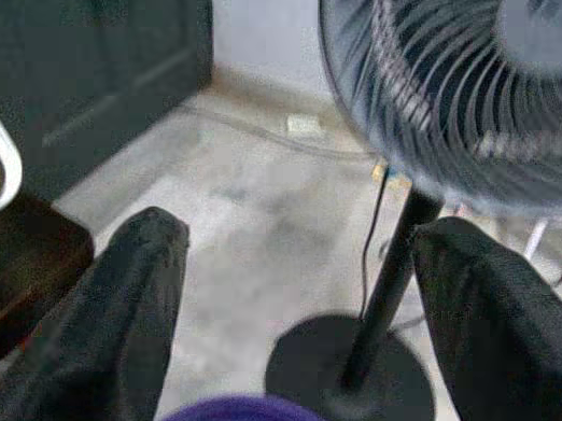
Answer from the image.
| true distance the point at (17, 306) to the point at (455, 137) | 0.364 m |
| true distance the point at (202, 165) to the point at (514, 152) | 0.924 m |
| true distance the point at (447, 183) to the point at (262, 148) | 0.934 m |
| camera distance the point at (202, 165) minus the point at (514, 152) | 0.851 m |
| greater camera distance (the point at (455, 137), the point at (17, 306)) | The point at (17, 306) |
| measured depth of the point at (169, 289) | 0.082 m |
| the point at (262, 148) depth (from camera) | 1.210 m |
